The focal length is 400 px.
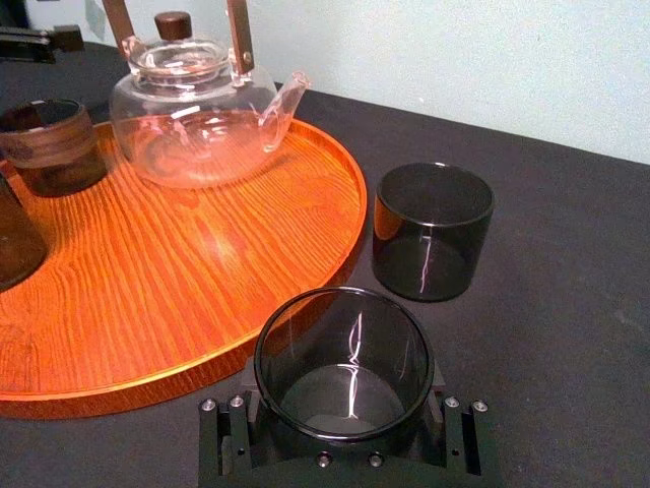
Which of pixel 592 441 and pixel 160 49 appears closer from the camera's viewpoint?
pixel 592 441

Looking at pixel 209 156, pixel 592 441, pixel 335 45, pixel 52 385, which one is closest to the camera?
pixel 592 441

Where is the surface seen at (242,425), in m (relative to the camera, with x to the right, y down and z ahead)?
(-0.031, 0.064, 0.146)

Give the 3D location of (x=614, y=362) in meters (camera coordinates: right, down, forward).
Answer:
(0.146, 0.057, 0.202)

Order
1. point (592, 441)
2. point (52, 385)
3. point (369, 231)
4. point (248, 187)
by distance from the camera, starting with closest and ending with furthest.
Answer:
point (592, 441) → point (52, 385) → point (369, 231) → point (248, 187)

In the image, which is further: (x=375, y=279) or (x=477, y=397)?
(x=375, y=279)

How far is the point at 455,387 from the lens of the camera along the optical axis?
0.194m

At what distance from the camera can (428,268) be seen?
0.723 feet

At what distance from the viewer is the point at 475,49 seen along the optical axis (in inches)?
15.22

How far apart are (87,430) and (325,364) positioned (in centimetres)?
11.5

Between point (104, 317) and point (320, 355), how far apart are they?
134 millimetres

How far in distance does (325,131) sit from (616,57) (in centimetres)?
26.2

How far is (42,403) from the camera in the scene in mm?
177

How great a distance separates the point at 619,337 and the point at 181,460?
0.228 m

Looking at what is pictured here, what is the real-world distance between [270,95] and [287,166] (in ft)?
0.202

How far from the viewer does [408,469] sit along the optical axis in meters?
0.122

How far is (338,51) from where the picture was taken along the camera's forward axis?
47.3 centimetres

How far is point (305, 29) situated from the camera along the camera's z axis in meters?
0.482

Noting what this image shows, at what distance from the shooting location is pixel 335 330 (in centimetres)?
18.8

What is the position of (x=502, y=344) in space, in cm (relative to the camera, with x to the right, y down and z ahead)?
(9.3, 5.0, 21.3)

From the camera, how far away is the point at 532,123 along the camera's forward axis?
1.296ft

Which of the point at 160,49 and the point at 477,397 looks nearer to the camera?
the point at 477,397

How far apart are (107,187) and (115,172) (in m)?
0.026
